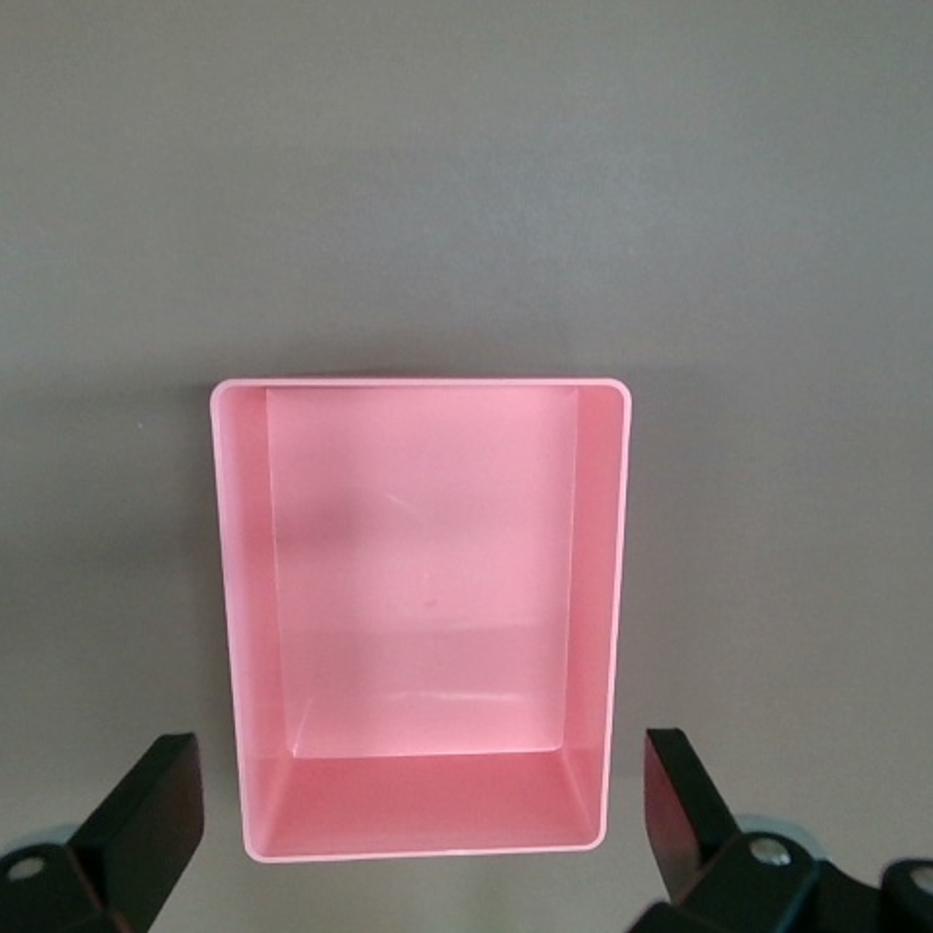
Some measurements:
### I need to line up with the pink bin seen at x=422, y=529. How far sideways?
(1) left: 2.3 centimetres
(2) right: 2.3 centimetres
1

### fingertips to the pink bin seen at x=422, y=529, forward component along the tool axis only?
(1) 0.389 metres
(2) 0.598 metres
1

